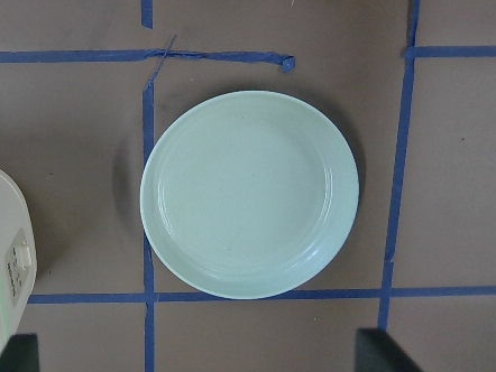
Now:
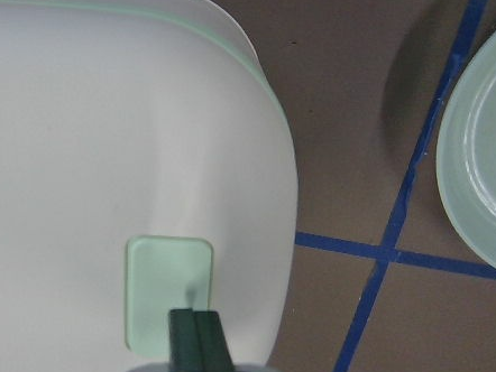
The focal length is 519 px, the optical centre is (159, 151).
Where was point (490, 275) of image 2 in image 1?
[220, 298]
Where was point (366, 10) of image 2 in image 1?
[86, 148]
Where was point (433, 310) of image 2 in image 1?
[194, 330]
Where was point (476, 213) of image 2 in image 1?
[186, 259]
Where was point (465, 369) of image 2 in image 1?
[230, 369]
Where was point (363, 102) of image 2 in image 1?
[102, 202]
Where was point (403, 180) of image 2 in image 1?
[143, 246]
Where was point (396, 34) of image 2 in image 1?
[108, 159]
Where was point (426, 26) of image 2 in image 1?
[124, 152]
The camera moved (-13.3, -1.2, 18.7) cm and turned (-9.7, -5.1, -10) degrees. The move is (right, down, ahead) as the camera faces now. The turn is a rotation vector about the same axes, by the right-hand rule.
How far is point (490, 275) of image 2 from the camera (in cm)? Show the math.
Same point in image 1: (220, 298)
Lens distortion: small
Without the rotation = (220, 298) rotated by (9.7, 5.1, 10) degrees = (246, 220)
Shift in x = 246 - 490 = -244 px
Pixels from centre = 246 - 159 = 87 px
Depth = (focal length · move right - pixels from centre · move ahead) / shift = (519 · (-13.3) - 87 · 18.7) / (-244) = (-6902.7 - 1626.9) / (-244) = -8529.6 / (-244) = 35.0 cm
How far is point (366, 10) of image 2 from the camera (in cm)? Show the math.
Same point in image 1: (86, 148)
Lens distortion: small
Without the rotation = (86, 148) rotated by (9.7, 5.1, 10) degrees = (141, 51)
Shift in x = 141 - 366 = -225 px
Pixels from centre = 141 - 159 = -18 px
Depth = (focal length · move right - pixels from centre · move ahead) / shift = (519 · (-13.3) - (-18) · 18.7) / (-225) = (-6902.7 - (-336.6)) / (-225) = -6566.1 / (-225) = 29.2 cm
